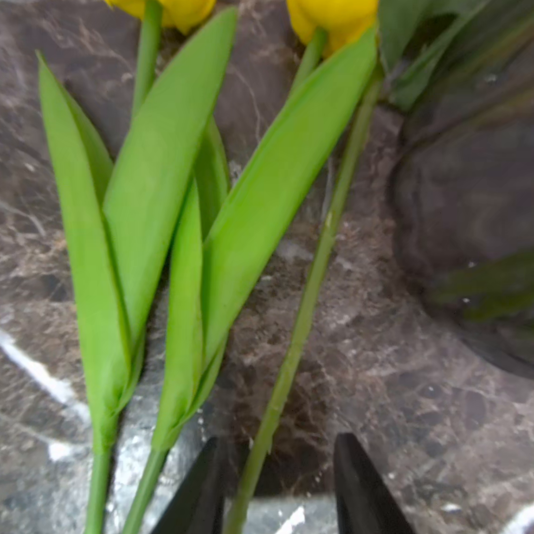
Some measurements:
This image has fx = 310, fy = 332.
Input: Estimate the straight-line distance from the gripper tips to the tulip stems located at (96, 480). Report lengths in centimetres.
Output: 6.1 centimetres
